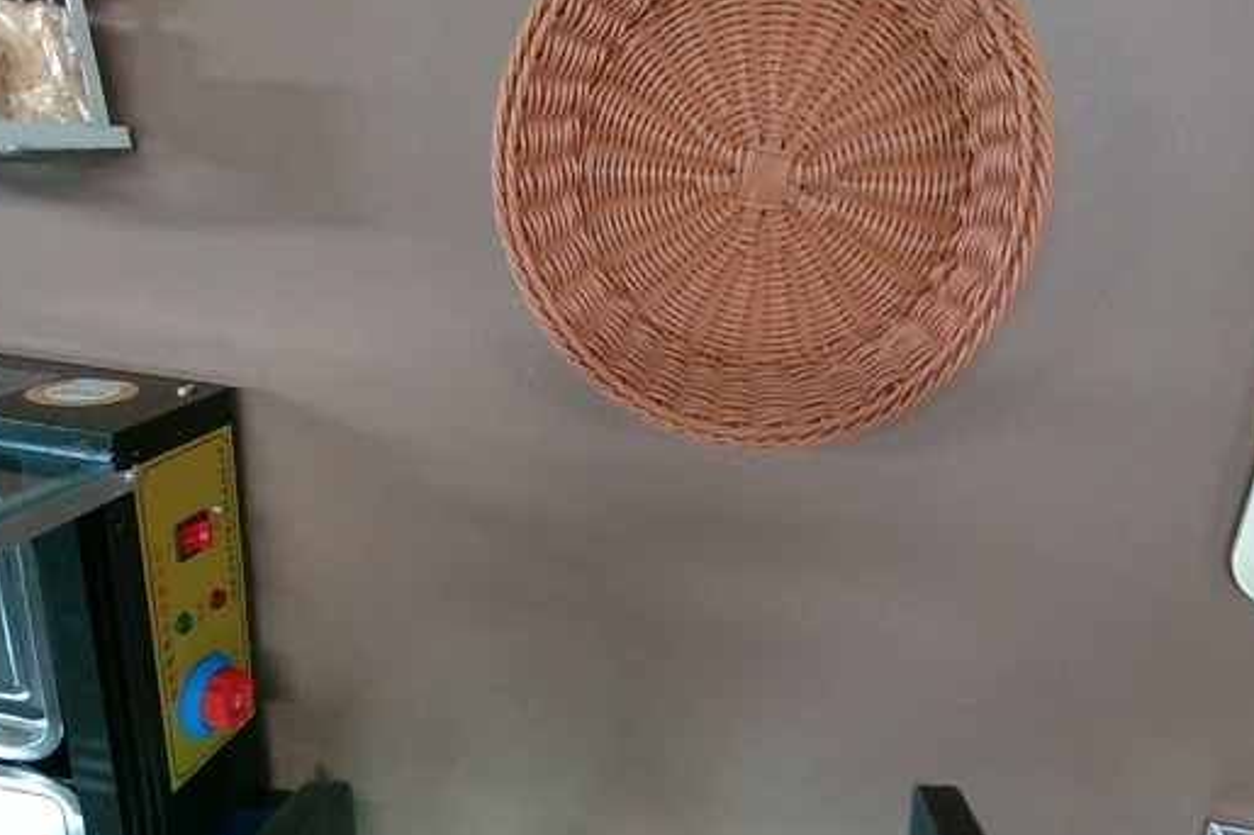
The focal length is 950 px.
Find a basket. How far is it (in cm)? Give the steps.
Location: (770, 142)
Edge pixels: (495, 174), (1050, 174)
Apparent size = 1050 - 495 = 555 px
Actual size ≈ 28.9 cm
Depth = focal length · actual size / apparent size = 950 · 28.9 / 555 = 49.5 cm
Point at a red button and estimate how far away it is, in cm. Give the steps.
Location: (230, 692)
Edge pixels: (228, 668), (228, 729)
Apparent size = 729 - 668 = 61 px
Actual size ≈ 4.3 cm
Depth = focal length · actual size / apparent size = 950 · 4.3 / 61 = 67.0 cm
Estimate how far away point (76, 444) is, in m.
0.519
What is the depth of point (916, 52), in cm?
49.9
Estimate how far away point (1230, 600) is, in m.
0.592
